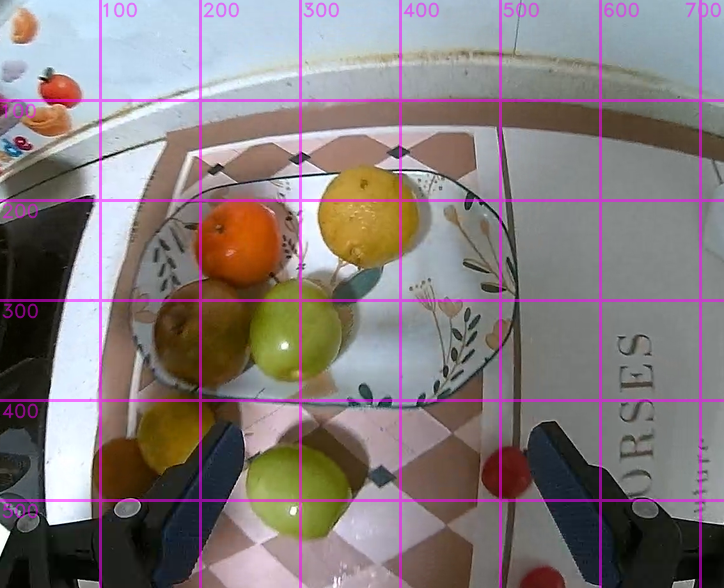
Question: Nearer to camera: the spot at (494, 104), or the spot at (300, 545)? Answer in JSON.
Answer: {"answer": "spot at (300, 545)"}

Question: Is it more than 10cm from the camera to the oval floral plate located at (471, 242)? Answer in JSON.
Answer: {"answer": true}

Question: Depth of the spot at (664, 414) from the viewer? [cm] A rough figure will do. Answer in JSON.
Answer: {"answer_cm": 20}

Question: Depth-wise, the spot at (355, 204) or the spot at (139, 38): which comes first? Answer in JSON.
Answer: {"answer": "spot at (355, 204)"}

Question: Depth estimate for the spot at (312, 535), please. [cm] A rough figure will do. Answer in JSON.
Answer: {"answer_cm": 19}

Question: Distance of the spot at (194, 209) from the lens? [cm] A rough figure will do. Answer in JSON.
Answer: {"answer_cm": 30}

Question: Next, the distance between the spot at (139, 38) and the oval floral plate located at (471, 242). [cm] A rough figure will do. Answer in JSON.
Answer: {"answer_cm": 33}

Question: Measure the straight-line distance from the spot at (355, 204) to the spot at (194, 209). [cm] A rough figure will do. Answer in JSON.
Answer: {"answer_cm": 16}

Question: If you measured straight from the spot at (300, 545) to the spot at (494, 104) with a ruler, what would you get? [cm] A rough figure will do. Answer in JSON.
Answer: {"answer_cm": 38}

